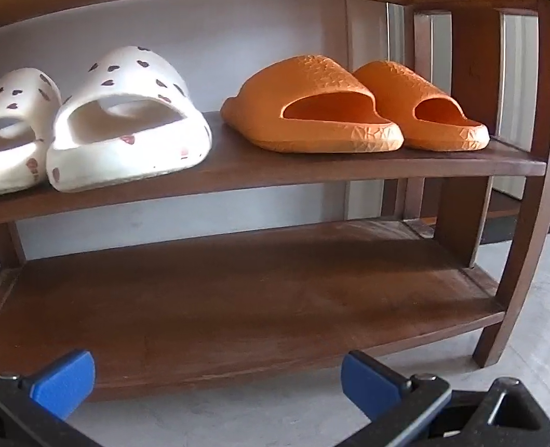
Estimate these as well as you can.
Distance of the point at (474, 362) from the lens? Answer in inches. Answer in a sentence.
Answer: The depth is 18.3 inches.
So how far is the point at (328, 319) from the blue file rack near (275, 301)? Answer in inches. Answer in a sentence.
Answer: This image doesn't seem to have a blue file rack in it.
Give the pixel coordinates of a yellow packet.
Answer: I don't see a yellow packet.
